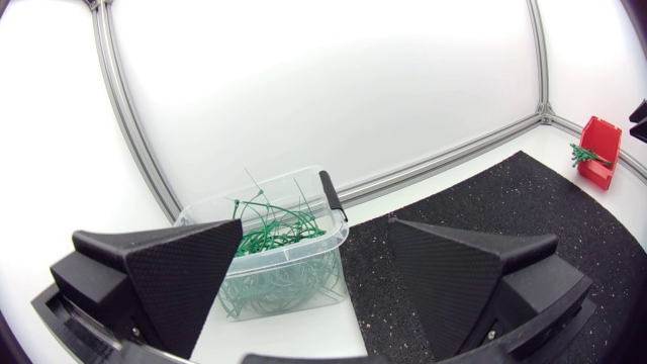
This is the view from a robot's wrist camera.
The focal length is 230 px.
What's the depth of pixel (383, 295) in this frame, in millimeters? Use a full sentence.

Looking through the camera, pixel (383, 295) is about 301 millimeters away.

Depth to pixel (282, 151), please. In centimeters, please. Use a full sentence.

The distance between the lens and pixel (282, 151) is 52.2 centimeters.

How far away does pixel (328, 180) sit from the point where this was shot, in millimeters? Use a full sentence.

Measured from the camera, pixel (328, 180) is 337 millimeters away.

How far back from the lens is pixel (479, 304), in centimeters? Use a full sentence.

The distance between the lens and pixel (479, 304) is 3.5 centimeters.

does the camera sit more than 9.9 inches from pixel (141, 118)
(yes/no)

yes

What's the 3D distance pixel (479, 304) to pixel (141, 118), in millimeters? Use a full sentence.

A straight line from pixel (479, 304) to pixel (141, 118) would be 626 millimeters long.

